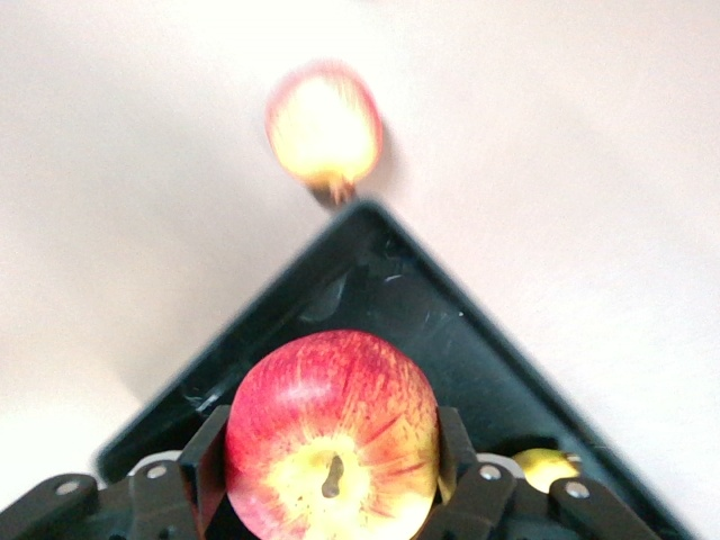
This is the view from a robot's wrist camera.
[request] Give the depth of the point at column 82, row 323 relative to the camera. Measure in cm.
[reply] 37.7 cm
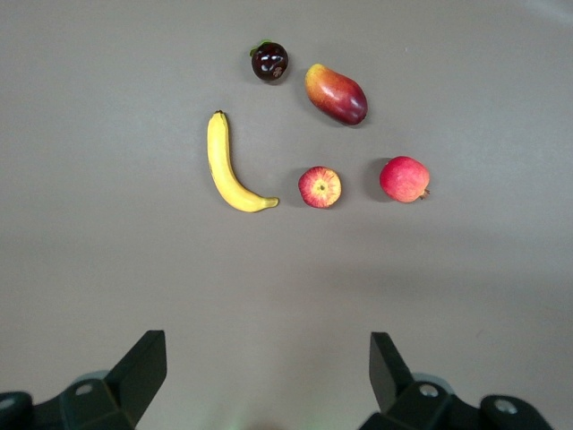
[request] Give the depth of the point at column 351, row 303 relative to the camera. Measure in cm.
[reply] 66.0 cm
